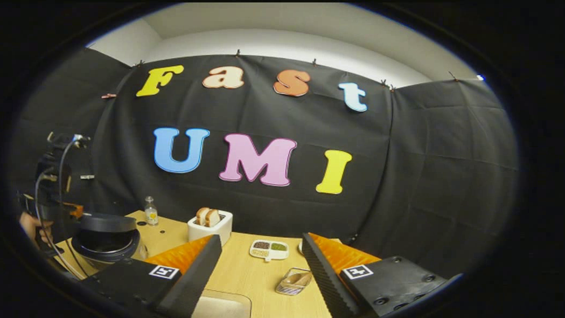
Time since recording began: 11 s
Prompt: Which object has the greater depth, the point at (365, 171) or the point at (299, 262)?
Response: It would be the point at (365, 171).

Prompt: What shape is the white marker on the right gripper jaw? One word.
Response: Square

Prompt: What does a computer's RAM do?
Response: Temporarily stores data in use

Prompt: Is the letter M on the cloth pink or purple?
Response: Yes, the letter M is a pinkish-purple colour.

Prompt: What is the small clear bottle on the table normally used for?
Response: It is normally used for holding liquids or small contents.

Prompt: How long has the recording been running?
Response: 11 seconds

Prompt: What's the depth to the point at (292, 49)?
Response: 0.964 meters, roughly.

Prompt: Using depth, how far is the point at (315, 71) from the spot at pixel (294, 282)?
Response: Just about 1.135 meters.

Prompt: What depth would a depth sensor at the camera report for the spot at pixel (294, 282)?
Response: Depth: 0.373 meters.

